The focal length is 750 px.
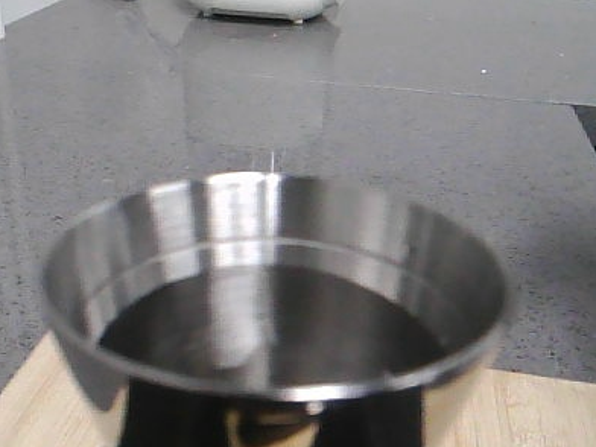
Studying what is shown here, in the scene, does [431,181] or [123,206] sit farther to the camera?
[431,181]

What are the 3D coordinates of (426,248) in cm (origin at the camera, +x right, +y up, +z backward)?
(1.5, -0.3, -8.7)

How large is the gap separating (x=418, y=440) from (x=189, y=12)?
0.992 metres

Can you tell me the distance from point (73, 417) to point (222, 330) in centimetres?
20.7

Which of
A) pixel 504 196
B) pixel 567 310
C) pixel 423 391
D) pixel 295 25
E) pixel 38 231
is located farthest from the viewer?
pixel 295 25

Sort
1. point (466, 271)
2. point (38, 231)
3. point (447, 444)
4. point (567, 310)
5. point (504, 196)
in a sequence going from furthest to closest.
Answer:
point (504, 196), point (38, 231), point (567, 310), point (447, 444), point (466, 271)

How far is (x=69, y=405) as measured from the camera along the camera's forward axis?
0.936 ft

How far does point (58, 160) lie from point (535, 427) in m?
0.379

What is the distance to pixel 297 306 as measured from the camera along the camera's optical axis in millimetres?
94

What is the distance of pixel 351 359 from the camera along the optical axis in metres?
0.091

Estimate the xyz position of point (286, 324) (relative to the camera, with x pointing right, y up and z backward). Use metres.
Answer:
(-0.001, -0.013, -0.094)

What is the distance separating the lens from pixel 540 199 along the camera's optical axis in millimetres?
539

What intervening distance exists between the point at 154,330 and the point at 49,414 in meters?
0.210

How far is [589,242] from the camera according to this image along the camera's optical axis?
1.597 ft

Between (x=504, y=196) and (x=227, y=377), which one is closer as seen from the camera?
(x=227, y=377)

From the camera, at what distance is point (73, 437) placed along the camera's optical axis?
0.271 meters

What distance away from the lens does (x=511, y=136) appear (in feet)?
2.150

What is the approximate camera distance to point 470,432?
292mm

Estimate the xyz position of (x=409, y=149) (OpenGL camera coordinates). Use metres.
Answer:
(0.089, 0.059, -0.608)

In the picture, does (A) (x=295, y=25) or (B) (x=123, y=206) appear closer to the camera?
(B) (x=123, y=206)

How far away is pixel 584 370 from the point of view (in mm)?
365

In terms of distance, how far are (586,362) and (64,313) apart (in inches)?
13.48

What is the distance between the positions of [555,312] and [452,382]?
369mm
